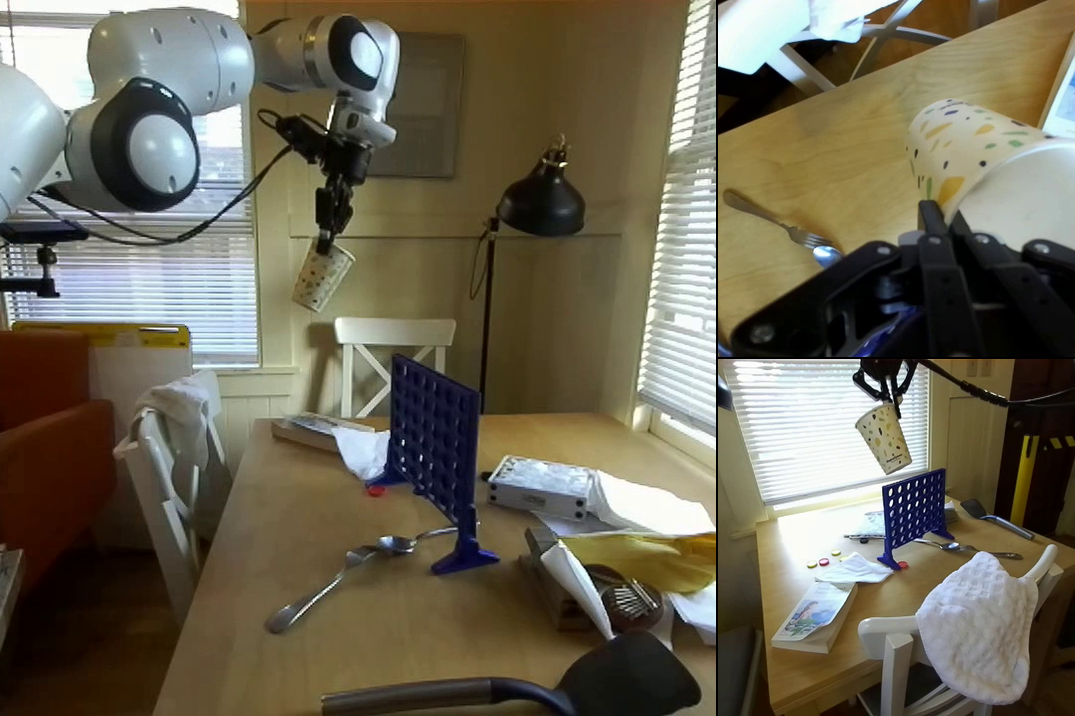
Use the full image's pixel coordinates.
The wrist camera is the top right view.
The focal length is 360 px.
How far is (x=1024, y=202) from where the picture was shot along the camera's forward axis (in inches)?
8.04

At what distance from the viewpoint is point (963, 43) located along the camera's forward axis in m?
0.556

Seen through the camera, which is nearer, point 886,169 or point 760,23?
point 760,23

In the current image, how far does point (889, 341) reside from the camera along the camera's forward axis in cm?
8.6

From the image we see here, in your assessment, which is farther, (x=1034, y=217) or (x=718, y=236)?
(x=718, y=236)

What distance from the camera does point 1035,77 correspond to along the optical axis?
0.554 m

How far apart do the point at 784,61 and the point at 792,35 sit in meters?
0.059

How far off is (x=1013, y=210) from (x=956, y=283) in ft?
0.397

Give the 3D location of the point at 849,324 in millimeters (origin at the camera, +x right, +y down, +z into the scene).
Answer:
(-13, 42, 103)

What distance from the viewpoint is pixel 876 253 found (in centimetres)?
11.7

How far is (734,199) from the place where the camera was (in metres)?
0.621

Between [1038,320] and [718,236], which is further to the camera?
[718,236]

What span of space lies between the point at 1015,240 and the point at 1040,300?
0.111 meters

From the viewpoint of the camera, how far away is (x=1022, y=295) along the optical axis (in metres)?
0.093

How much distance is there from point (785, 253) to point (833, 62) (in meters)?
0.903

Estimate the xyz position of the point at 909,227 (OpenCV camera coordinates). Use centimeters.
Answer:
(2.1, 8.2, 60.6)

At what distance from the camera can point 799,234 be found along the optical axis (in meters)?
0.616
